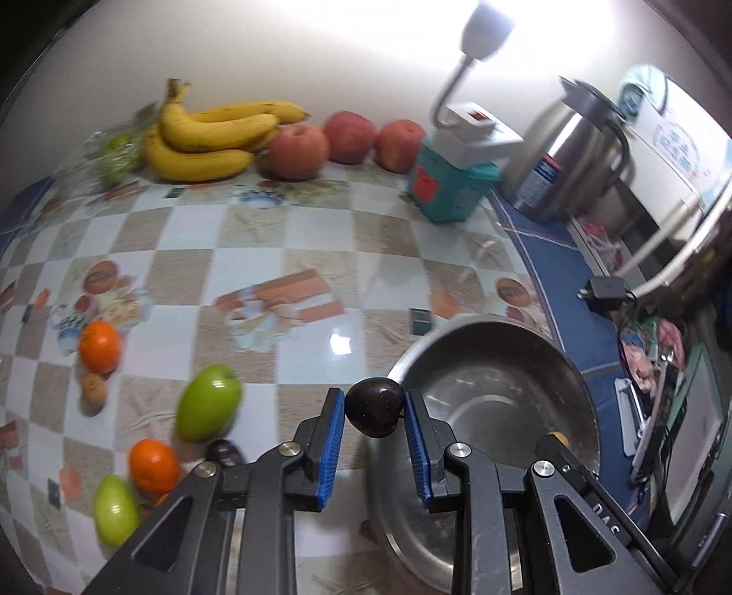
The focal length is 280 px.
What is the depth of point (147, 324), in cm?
17.6
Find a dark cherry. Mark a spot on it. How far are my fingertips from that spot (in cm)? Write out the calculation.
Where the fingertips would meet: at (370, 395), depth ≈ 13.1 cm
Dark cherry: at (374, 401), depth ≈ 11.6 cm
Ahead = object depth - fingertip depth = 11.6 - 13.1 = -1.5 cm
Right of the fingertips ≈ 0.2 cm
Down from the fingertips ≈ -0.1 cm
Total distance = √(ahead² + right² + down²) = √((-1.5)² + 0.2² + (-0.1)²) = 1.5 cm
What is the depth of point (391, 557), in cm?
12.1
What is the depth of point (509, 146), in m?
0.240
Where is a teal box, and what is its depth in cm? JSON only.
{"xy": [446, 193], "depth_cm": 27.7}
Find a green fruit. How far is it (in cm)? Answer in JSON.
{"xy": [209, 401], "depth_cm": 13.9}
